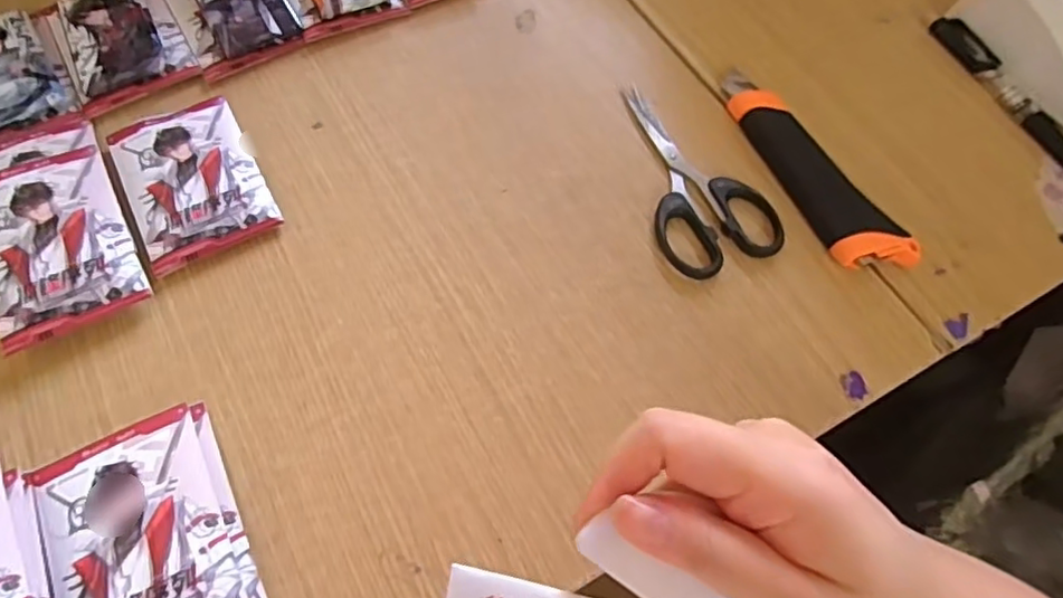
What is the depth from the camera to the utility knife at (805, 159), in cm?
37.7
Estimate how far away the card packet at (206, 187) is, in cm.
38.0
